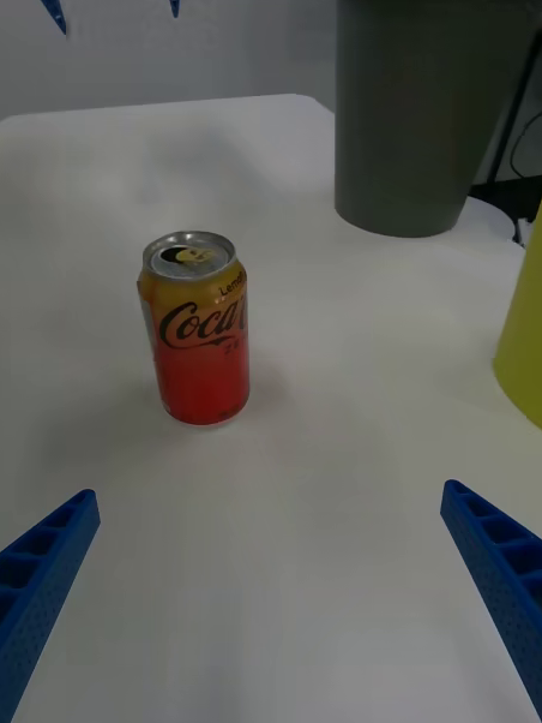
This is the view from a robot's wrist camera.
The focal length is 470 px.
**Question:** So how far away from us is the surface at (184,484) in this picture in mm?
**Answer:** About 297 mm.

**Question:** Given the surface at (302,126) and the surface at (312,512), return the one closer to the camera.
**Answer:** The surface at (312,512).

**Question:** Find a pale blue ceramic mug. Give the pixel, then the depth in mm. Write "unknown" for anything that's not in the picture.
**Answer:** unknown

